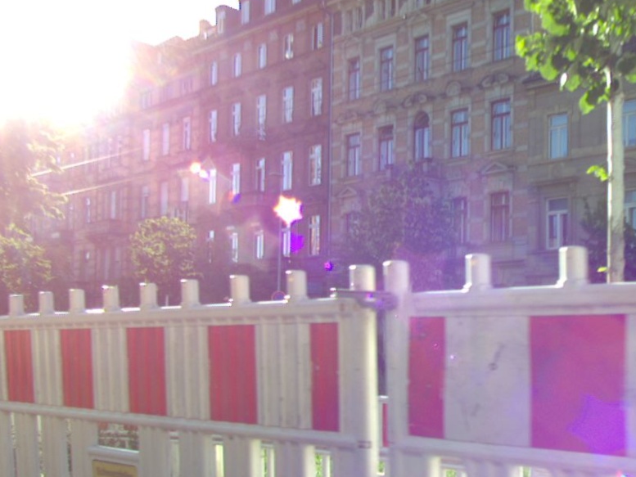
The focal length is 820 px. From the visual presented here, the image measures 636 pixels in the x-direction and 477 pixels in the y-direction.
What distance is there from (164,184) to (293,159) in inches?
495

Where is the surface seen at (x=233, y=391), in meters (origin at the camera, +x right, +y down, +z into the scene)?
(-2.12, 3.84, 21.13)

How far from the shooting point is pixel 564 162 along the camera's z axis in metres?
32.4

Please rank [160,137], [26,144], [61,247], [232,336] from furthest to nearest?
[61,247], [232,336], [26,144], [160,137]

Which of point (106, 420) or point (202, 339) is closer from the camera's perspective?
point (106, 420)

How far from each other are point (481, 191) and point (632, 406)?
73.5ft

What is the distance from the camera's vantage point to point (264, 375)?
41460 mm

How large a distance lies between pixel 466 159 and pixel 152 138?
113 ft

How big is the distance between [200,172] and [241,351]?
1143 centimetres

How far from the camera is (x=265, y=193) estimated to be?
4646 cm

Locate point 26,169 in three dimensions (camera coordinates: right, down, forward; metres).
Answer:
(-4.19, -0.94, 12.61)

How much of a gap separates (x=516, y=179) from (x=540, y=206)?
5.72 feet

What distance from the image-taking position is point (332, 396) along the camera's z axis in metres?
17.7

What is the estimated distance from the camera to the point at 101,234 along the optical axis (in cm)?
5733

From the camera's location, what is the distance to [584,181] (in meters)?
31.6

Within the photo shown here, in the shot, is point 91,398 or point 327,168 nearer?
point 91,398

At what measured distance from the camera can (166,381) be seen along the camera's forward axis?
2318 centimetres

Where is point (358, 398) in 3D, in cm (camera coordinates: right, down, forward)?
(86, 324, 1689)

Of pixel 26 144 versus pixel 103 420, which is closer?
pixel 103 420

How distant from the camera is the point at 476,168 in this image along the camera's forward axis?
35792 mm

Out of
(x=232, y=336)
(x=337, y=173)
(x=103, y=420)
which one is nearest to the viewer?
(x=103, y=420)

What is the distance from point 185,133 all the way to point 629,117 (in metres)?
3.21

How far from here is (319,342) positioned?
4239 centimetres
